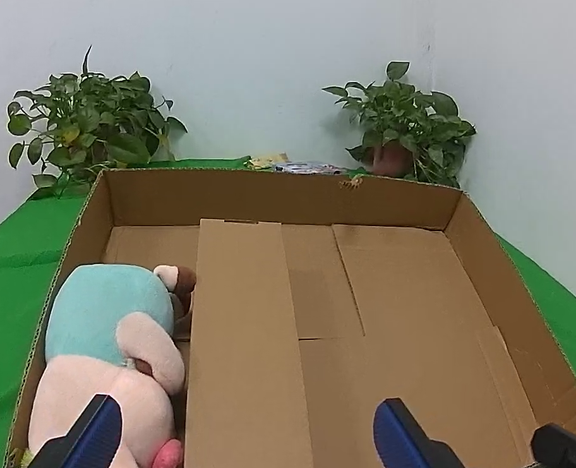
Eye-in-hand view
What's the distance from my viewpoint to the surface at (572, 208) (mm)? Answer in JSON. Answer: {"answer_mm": 668}
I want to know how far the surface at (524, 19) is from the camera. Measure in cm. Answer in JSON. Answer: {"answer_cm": 74.2}
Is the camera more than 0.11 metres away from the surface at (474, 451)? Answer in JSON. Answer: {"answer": true}
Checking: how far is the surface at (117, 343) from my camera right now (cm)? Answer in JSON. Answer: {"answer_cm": 20.7}
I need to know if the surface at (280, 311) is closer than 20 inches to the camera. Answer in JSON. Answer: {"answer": true}
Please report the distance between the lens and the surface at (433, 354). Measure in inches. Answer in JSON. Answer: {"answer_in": 14.0}
